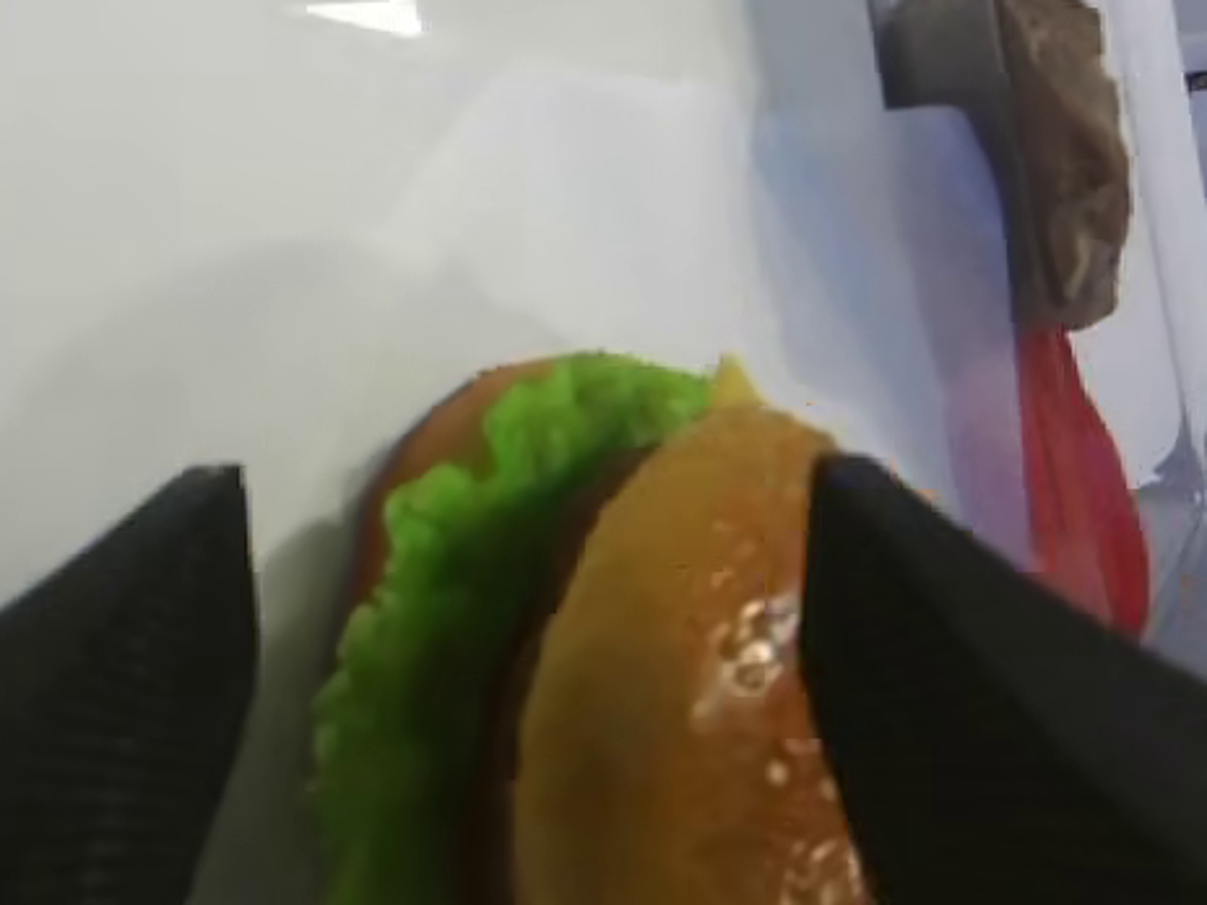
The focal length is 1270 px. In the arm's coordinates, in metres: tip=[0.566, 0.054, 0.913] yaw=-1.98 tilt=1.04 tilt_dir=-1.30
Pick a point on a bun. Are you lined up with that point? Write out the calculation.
Bun: pixel (685, 856)
Going straight down, the gripper lands at: (150, 595)
Gap right in the picture ≈ 0.019 m
Gap up in the picture ≈ -0.026 m
Picture right, in the arm's axes = (cos(yaw), sin(yaw)) = (cos(-1.98), sin(-1.98)) = (-0.398, -0.917)
Picture up, in the arm's axes = (-sin(yaw), cos(yaw)) = (0.917, -0.398)
Move = gap right × picture right + gap up × picture up = 0.019 × (-0.398, -0.917) + (-0.026) × (0.917, -0.398) = (-0.031, -0.007) m
Goal = tip + move = (0.566, 0.054) + (-0.031, -0.007) = (0.535, 0.047) m
Distance to move = √((-0.031)² + (-0.007)²) = 0.032 m
Lined up (within 0.02 m)? 0.032 ≥ 0.02, so no
